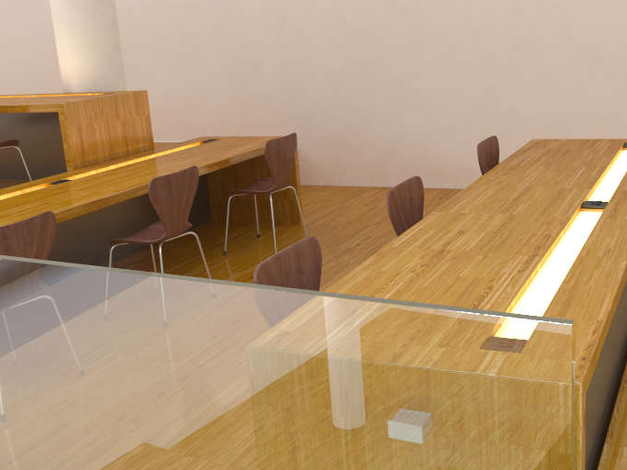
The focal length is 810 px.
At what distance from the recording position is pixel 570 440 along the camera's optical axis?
149 cm

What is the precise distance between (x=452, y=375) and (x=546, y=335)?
0.22m

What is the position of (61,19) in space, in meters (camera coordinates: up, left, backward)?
(1.44, 1.68, -5.52)

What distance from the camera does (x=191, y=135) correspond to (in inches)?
292

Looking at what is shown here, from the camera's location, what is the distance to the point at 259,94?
699 centimetres

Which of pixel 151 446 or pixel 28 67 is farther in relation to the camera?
pixel 28 67

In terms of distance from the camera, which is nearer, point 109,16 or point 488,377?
point 488,377

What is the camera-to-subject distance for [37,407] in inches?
90.1

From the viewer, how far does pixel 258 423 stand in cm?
188

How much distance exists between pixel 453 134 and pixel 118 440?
4649mm

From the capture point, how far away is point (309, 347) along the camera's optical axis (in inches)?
68.7

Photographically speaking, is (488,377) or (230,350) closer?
(488,377)

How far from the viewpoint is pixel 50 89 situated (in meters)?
8.01

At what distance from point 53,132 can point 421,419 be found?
468 cm

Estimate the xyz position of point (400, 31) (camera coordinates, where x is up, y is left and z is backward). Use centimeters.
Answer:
(158, -68, -629)

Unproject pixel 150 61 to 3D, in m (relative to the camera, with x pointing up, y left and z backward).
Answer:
(1.57, 1.47, -7.41)

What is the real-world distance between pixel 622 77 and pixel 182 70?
374cm

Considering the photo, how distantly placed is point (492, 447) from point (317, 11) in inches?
215

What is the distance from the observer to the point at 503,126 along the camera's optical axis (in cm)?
611

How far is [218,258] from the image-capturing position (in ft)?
16.2

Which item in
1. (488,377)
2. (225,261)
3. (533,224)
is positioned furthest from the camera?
(225,261)

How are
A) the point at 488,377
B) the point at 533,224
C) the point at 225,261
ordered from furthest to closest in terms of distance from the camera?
1. the point at 225,261
2. the point at 533,224
3. the point at 488,377

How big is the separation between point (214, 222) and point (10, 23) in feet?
12.0
